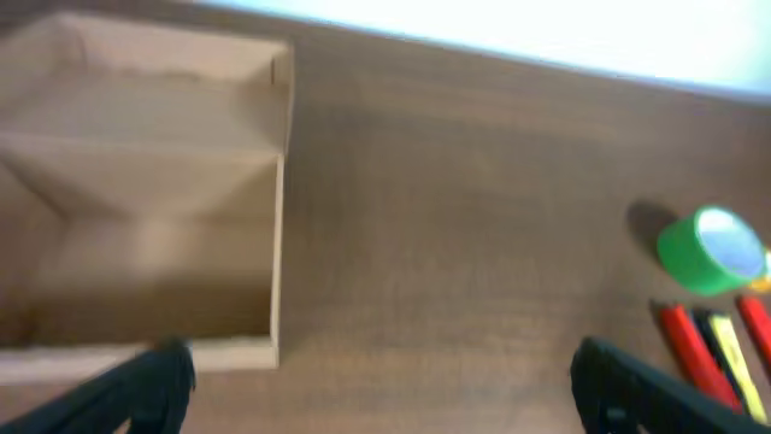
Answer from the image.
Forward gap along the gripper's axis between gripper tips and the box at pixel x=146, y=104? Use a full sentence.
The box lies ahead of the gripper tips, along the gripper axis, by 26.8 centimetres.
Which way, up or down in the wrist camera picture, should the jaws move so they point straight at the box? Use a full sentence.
To line up on the box, the camera view shows the gripper should go up.
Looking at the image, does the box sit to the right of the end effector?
No
